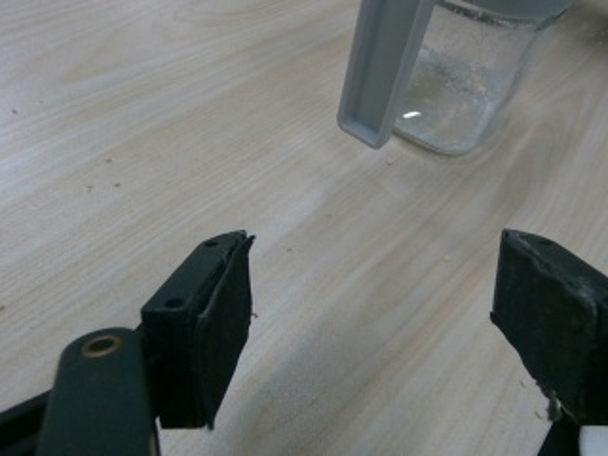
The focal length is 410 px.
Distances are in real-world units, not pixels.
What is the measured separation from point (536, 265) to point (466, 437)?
6.8 centimetres

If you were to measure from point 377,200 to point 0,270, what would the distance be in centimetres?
13.4

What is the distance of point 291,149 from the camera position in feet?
0.602

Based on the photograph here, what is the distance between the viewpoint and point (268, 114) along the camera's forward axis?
196mm

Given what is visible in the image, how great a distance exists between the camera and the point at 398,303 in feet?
0.467

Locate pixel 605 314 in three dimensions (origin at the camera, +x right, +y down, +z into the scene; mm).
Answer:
(47, 14, 60)

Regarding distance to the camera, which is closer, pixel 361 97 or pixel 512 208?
pixel 361 97

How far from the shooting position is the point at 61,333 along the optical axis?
0.426ft

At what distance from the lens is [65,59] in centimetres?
20.7

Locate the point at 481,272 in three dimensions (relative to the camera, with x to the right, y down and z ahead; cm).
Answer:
(6.8, 1.7, 15.2)

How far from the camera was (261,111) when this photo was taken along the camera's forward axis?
19.7cm

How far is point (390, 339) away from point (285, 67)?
0.504 ft

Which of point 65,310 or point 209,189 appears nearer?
point 65,310

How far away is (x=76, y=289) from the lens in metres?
0.139

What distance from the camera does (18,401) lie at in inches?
4.66

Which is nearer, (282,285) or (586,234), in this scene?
(282,285)

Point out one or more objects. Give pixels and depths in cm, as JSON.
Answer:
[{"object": "jar", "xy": [472, 76], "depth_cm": 15.6}]

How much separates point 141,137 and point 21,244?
0.200 feet
